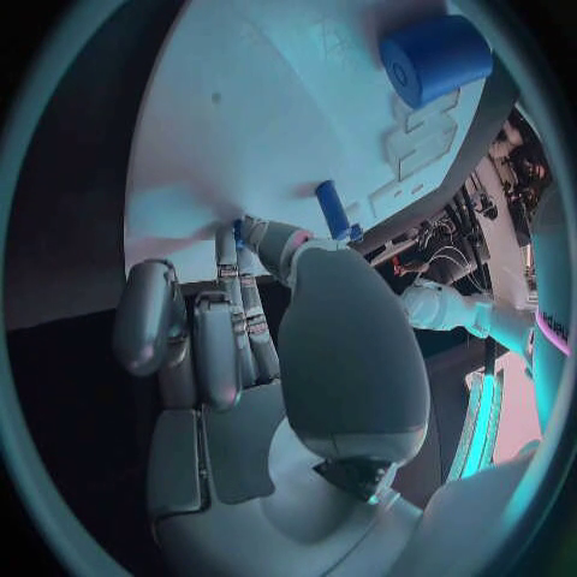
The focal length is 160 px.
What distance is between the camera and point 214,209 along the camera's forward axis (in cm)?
10.7

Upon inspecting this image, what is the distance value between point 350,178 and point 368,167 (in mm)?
21

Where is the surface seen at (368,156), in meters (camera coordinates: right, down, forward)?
(0.075, -0.094, 0.115)

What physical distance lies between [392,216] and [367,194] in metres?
0.20

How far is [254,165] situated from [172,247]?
0.295ft

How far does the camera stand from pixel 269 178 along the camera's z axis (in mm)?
105

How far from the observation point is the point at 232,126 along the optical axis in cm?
6.2

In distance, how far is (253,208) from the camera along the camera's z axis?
126 mm

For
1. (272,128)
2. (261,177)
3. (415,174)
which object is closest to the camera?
(272,128)

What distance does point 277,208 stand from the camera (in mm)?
140

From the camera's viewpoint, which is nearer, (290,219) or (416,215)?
(290,219)

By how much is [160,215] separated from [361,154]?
0.523 ft

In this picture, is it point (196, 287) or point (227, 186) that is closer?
point (227, 186)

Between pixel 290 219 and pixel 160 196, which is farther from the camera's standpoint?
pixel 290 219

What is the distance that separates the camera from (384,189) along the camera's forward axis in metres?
0.17

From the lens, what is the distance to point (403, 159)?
0.10m

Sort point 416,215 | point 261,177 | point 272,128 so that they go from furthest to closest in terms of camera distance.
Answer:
point 416,215, point 261,177, point 272,128

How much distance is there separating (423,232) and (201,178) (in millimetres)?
1638

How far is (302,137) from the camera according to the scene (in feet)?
0.28

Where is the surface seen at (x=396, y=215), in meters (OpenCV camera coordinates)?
(0.264, -0.137, 0.314)

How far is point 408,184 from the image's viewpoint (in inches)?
6.59

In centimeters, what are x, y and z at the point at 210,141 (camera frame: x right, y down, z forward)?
(-3.7, -5.9, 6.3)
